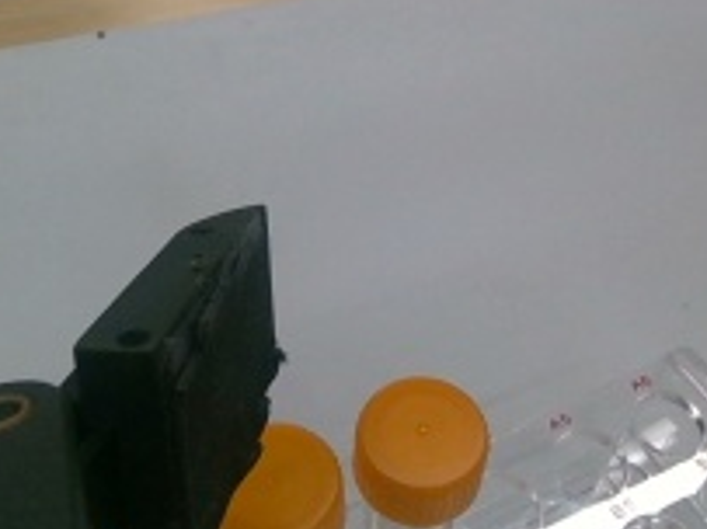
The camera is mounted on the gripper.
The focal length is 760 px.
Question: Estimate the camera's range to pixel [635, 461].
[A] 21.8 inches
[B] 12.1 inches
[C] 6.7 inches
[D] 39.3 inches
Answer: C

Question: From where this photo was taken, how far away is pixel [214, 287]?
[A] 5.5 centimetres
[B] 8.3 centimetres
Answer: B

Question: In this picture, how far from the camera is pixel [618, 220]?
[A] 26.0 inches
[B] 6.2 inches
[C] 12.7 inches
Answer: C

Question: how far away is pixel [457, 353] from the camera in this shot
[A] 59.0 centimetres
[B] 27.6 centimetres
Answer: B

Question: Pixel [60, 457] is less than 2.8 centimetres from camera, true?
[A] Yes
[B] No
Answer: B

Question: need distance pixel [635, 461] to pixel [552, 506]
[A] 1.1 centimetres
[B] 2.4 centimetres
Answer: B

